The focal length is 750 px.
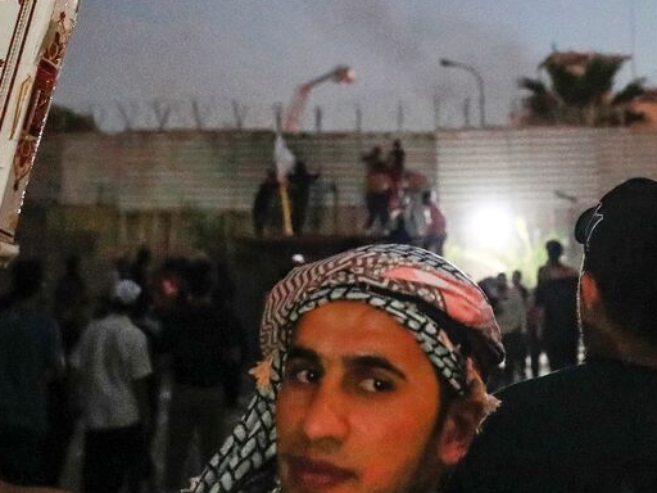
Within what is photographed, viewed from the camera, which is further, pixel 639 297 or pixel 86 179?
pixel 86 179

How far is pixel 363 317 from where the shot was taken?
1488 millimetres

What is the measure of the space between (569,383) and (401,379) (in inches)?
26.8

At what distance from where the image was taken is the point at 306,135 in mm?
19622

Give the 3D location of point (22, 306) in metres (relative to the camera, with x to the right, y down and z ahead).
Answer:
(-2.16, 0.42, 5.19)

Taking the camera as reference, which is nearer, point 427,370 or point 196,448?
point 427,370

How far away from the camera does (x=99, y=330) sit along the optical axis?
18.3 ft

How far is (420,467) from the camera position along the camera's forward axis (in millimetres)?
1443

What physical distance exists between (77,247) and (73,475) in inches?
494

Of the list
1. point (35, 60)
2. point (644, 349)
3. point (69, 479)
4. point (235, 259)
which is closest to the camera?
point (35, 60)

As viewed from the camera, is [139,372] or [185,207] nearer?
[139,372]

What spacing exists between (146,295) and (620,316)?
596 cm

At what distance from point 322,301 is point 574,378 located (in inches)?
31.2

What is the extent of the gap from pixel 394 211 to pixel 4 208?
44.7 ft

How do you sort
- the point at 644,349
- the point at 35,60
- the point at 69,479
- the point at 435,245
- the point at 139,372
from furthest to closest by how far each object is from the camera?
the point at 435,245 > the point at 69,479 > the point at 139,372 > the point at 644,349 > the point at 35,60

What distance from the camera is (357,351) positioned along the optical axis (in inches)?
57.1

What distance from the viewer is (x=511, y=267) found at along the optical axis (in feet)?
62.0

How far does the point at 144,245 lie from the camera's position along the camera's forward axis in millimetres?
19079

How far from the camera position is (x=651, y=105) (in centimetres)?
5329

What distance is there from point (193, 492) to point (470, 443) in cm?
59

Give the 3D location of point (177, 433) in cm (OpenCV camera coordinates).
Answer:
(-124, 153, 618)

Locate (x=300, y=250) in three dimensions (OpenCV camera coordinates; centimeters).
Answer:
(-58, 9, 1562)

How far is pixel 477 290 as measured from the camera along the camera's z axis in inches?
62.2
